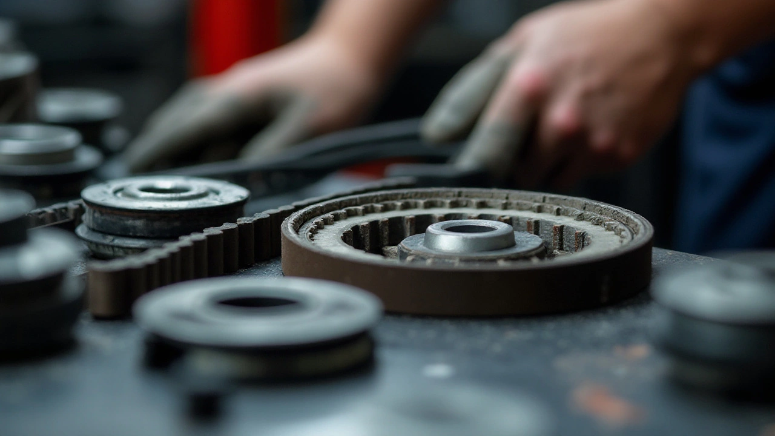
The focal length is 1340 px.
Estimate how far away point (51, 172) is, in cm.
63.9
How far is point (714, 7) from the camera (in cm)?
80.3
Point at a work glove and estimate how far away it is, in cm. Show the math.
Pixel: (259, 100)
Opposite edges: (129, 146), (370, 72)
Span in the image = sqrt((370 - 129)^2 + (146 - 72)^2) = 252 px
True span ≈ 18.8 cm
Distance from the camera = focal length * true span / span in the image = 1340 * 18.8 / 252 = 100.0 cm
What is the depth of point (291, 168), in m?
0.71
